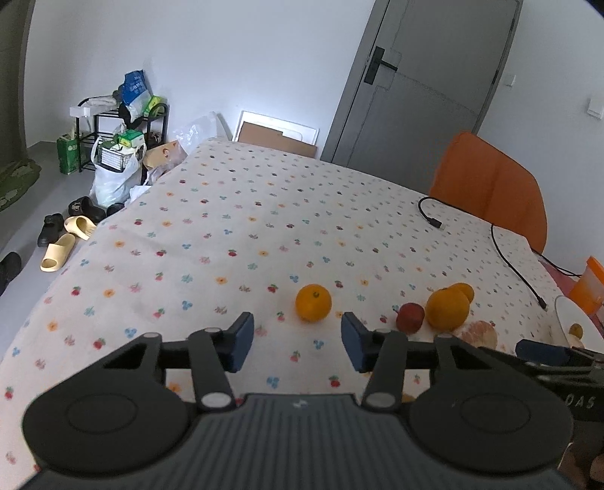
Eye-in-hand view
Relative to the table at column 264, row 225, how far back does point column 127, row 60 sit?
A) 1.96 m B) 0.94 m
B
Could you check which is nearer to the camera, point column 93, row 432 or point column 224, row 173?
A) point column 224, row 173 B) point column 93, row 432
B
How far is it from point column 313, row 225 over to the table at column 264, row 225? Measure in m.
0.05 m
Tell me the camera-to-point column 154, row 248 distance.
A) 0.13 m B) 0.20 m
B
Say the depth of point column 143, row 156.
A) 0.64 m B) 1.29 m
B
